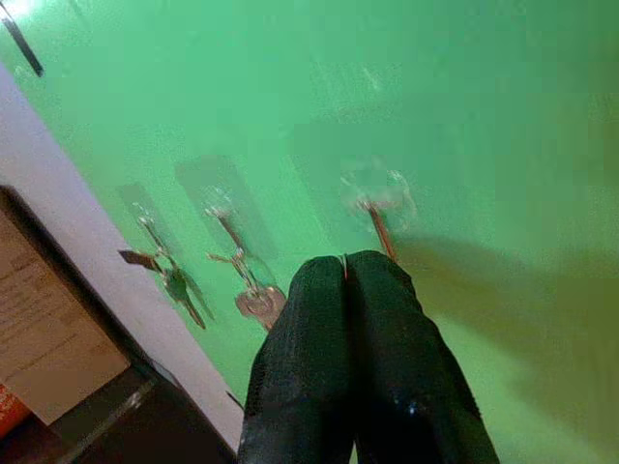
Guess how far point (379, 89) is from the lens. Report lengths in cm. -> 8.8 cm.
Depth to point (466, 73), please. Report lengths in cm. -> 7.4 cm.
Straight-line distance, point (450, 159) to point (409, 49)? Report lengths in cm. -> 2.5 cm.
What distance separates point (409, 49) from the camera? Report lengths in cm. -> 7.8 cm.
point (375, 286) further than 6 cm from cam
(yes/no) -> Yes.
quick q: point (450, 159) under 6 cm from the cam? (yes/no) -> No.
